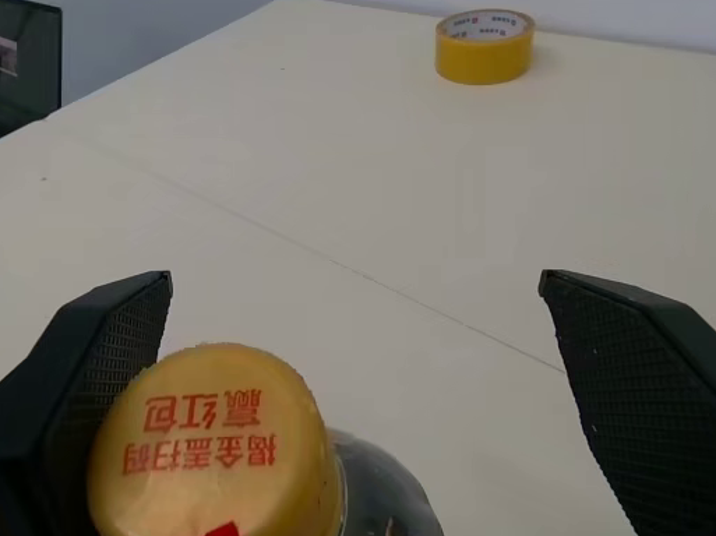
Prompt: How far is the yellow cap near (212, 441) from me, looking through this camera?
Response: 2.7 inches, roughly.

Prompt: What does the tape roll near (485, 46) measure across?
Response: It measures about 3.4 inches.

